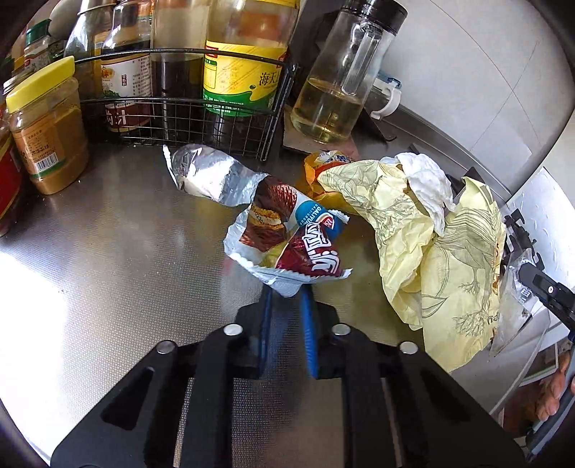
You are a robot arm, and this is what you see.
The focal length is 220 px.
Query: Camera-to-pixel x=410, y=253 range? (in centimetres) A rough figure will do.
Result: 12 cm
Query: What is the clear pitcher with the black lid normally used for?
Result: Holding and pouring liquids
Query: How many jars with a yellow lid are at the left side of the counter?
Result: There is one jar with a yellow lid.
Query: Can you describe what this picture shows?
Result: A black gripper reaches toward a crumpled shiny wrapper on a metal counter, with more crumpled packaging to the right and bottles and jars in and around a black wire rack at the back.
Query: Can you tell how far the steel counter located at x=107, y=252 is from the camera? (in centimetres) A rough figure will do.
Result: 11 cm
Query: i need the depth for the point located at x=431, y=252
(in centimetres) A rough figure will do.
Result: 12 cm
